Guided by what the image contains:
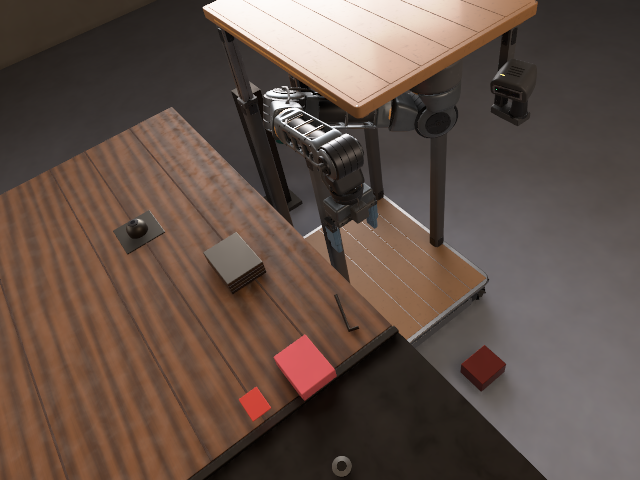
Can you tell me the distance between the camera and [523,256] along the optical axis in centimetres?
235.9

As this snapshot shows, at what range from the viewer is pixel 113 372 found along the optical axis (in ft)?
4.56

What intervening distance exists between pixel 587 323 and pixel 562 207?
0.65m

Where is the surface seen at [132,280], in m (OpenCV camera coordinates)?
(-0.583, 0.126, 1.593)

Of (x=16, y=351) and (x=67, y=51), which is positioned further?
(x=67, y=51)

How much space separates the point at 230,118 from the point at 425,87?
2.40 metres

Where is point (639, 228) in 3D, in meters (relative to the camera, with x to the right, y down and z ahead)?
(1.469, -0.053, 2.357)

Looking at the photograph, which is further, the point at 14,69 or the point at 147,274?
the point at 14,69

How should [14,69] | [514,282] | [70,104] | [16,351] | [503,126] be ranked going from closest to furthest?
[16,351] < [514,282] < [503,126] < [70,104] < [14,69]

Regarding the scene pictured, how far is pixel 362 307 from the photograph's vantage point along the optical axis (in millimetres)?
1397

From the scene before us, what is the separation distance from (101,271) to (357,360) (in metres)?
0.89

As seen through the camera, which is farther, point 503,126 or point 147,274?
point 503,126

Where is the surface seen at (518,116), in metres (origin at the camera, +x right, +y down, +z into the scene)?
(0.544, -0.339, 1.406)

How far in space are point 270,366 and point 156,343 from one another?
1.132ft

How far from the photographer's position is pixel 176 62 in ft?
13.31

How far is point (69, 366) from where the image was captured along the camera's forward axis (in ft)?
4.67

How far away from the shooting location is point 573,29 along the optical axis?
3479 mm

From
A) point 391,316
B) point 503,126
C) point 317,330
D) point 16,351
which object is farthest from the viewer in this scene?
point 503,126

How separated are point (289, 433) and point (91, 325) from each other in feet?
2.29

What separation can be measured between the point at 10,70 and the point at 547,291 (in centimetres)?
459.6

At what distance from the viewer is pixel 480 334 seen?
2.14 m

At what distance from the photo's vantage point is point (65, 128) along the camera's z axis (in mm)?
3687

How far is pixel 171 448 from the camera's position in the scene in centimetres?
122.7
